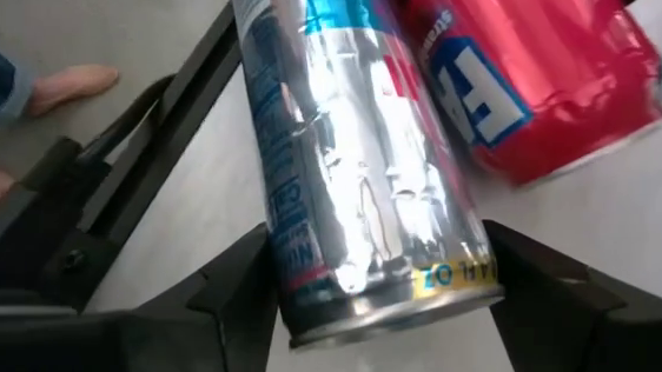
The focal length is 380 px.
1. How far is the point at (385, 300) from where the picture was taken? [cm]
around 7.4 cm
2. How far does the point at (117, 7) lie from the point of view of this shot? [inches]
around 42.0 in
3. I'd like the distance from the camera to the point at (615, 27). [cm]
around 10.4 cm
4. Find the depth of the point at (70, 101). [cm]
around 97.5 cm
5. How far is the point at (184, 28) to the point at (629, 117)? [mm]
around 1164 mm
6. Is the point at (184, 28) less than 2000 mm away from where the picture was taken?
yes
